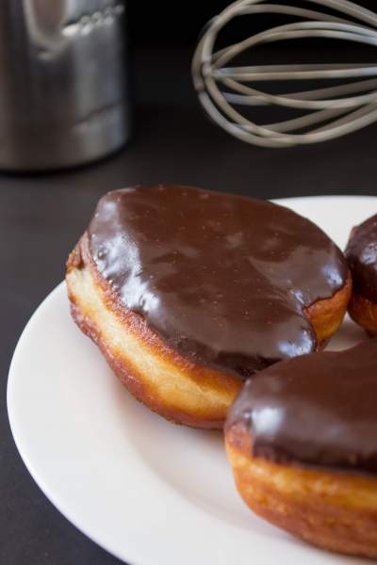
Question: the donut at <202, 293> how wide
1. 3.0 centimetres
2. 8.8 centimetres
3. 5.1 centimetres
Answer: 2. 8.8 centimetres

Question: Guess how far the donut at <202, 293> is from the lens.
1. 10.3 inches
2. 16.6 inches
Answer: 2. 16.6 inches

